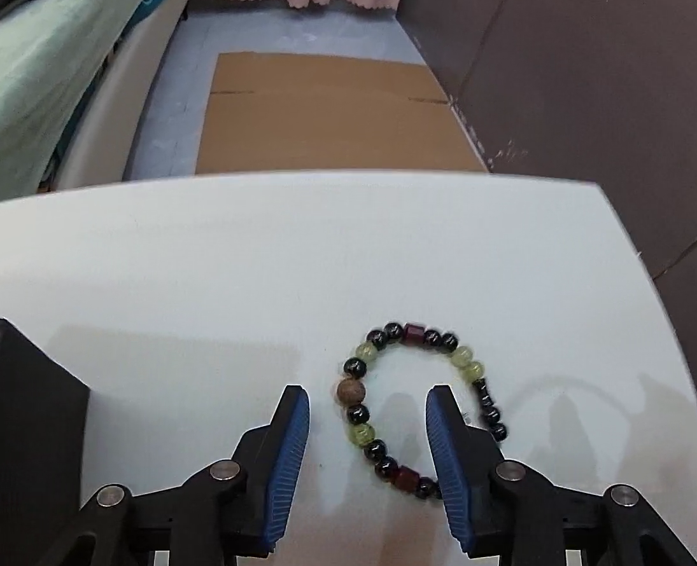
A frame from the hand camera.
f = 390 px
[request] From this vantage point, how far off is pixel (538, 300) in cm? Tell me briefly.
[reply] The distance between the lens and pixel (538, 300) is 16.8 cm.
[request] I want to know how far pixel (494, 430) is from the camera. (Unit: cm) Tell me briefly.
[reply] The camera sees pixel (494, 430) at a depth of 13.2 cm.
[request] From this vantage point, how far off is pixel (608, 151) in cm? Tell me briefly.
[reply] Measured from the camera, pixel (608, 151) is 54.4 cm away.
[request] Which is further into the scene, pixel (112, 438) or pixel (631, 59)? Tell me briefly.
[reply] Between pixel (112, 438) and pixel (631, 59), the greater distance from the camera belongs to pixel (631, 59).
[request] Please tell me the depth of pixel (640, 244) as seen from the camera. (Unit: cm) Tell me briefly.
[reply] Pixel (640, 244) sits 50.1 cm from the camera.
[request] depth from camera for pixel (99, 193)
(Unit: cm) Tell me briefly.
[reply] Looking through the camera, pixel (99, 193) is about 15.7 cm away.
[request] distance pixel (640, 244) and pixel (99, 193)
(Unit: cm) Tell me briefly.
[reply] Pixel (640, 244) and pixel (99, 193) sit about 68.1 cm from each other.
